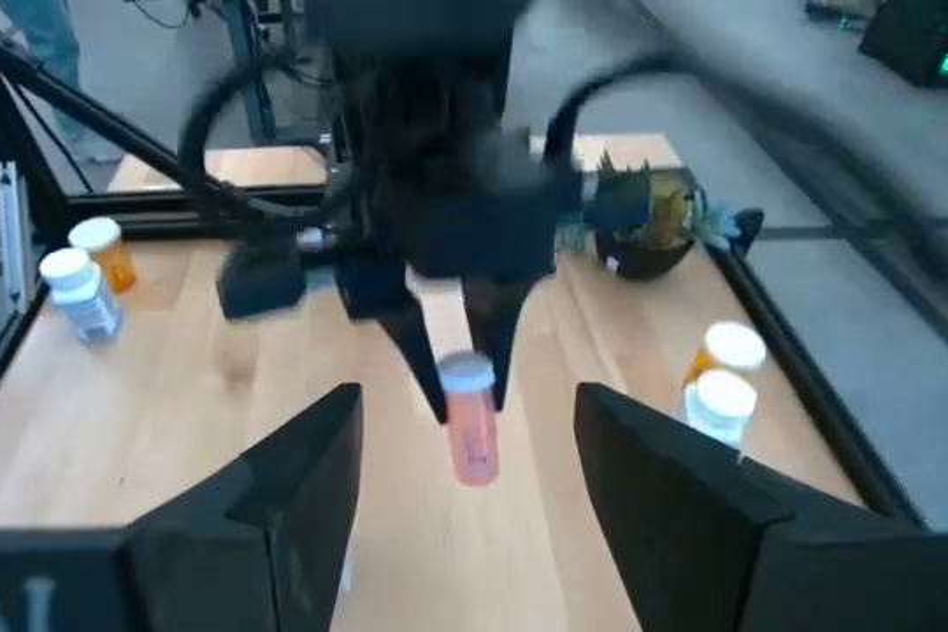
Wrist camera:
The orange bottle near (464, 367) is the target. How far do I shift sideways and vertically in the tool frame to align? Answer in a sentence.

The alignment correction needed for the orange bottle near (464, 367) in the end effector's frame is 0.011 meters right and 0.057 meters down.

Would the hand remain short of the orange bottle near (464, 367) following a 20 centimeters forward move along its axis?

No.

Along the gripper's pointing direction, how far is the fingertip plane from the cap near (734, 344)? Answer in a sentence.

Along the tool axis, the cap near (734, 344) sits beyond the tool tip by 0.319 meters.

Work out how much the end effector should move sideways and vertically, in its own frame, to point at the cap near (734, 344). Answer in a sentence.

In the gripper frame, pointing the fingers straight at the cap near (734, 344) calls for a shift of 0.243 meters right and 0.126 meters down.

